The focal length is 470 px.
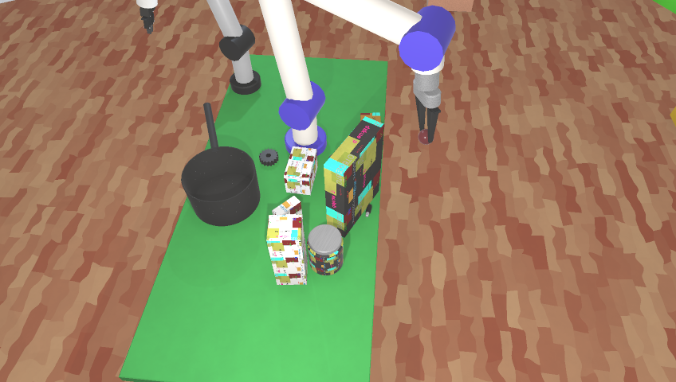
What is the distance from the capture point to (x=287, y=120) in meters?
1.37

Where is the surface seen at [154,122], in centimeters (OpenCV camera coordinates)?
(-103.4, -38.4, 266.1)

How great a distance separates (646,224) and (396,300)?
1.24m

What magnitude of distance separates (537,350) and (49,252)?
6.991 ft

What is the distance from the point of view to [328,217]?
49.43 inches

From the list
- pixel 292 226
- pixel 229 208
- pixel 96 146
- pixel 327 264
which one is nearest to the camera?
pixel 292 226

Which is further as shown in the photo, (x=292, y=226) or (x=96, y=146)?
(x=96, y=146)

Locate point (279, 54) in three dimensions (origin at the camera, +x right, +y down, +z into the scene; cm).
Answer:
(-15.1, -35.1, 121.5)

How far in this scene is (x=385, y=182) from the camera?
2.37 metres

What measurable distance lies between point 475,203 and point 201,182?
4.556 feet

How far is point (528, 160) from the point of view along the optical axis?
8.030ft

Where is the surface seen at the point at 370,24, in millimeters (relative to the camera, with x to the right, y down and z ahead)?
(71, -369, 1045)

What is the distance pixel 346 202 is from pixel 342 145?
0.14 m

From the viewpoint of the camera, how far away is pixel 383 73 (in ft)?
5.66

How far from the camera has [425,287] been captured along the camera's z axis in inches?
78.94

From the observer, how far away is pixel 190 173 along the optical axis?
133.3 cm

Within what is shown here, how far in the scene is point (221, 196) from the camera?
4.510 feet

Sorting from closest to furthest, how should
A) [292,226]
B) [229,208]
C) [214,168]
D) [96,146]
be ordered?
1. [292,226]
2. [229,208]
3. [214,168]
4. [96,146]

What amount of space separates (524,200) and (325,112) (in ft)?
3.96

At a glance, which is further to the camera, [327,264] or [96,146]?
[96,146]

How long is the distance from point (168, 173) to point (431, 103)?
1.69 metres

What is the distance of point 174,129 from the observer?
8.618 feet

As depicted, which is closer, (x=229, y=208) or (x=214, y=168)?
(x=229, y=208)
